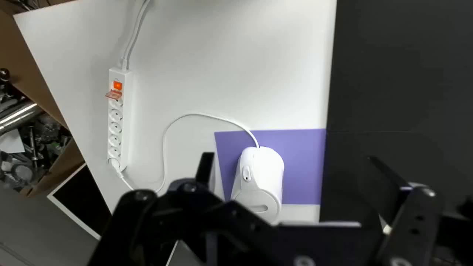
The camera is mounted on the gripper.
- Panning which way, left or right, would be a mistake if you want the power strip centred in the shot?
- right
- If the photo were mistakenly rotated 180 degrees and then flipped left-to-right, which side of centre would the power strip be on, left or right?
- left
